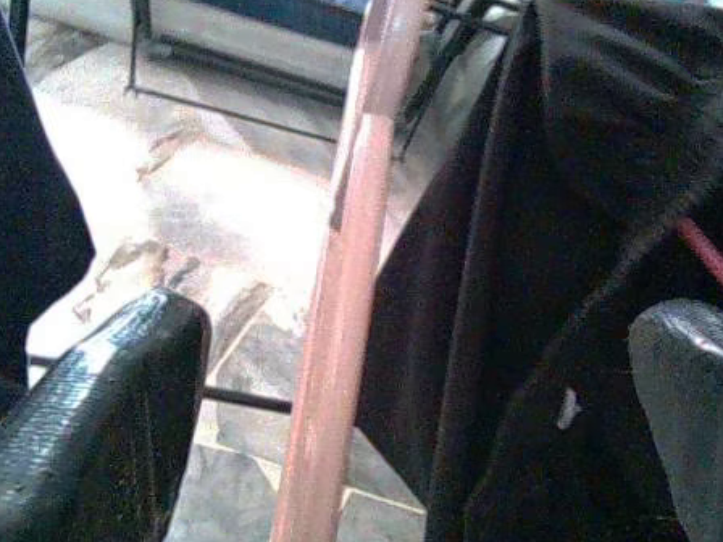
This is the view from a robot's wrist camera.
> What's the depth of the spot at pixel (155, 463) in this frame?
About 3.1 inches from the camera.
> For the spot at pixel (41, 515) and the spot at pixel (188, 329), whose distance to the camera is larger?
The spot at pixel (188, 329), by depth.
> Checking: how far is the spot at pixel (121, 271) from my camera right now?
The spot at pixel (121, 271) sits about 37.6 inches away.
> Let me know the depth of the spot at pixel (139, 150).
Roughly 44.3 inches.
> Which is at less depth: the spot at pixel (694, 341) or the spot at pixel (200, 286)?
The spot at pixel (694, 341) is the nearer one.
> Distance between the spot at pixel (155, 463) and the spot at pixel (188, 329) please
They're about 0.7 inches apart.
